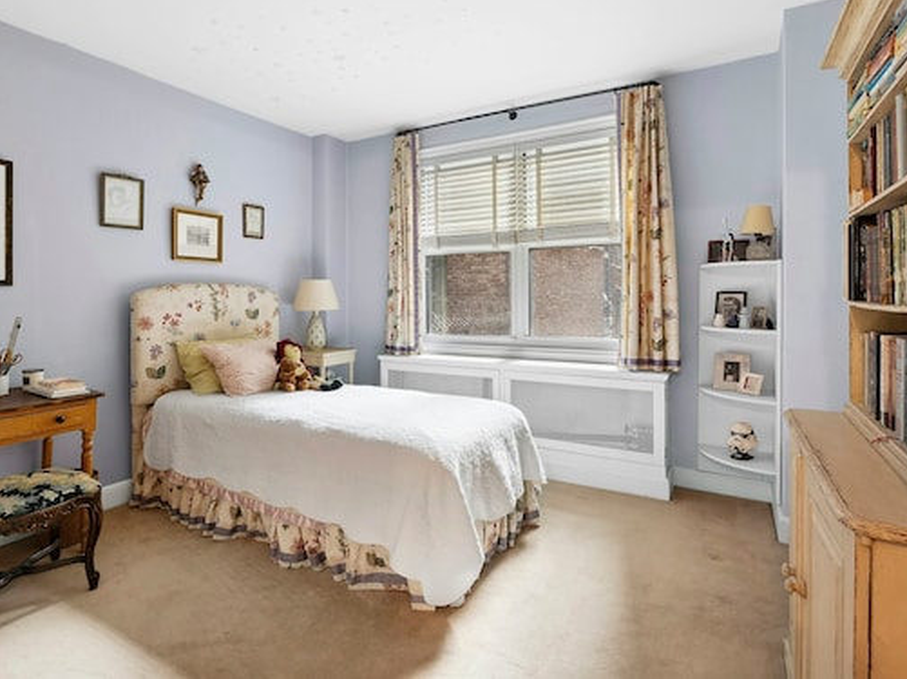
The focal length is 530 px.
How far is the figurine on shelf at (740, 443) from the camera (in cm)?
308.0
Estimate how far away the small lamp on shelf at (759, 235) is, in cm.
298.8
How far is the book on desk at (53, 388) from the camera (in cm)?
256.0
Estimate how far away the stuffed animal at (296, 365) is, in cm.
334.8
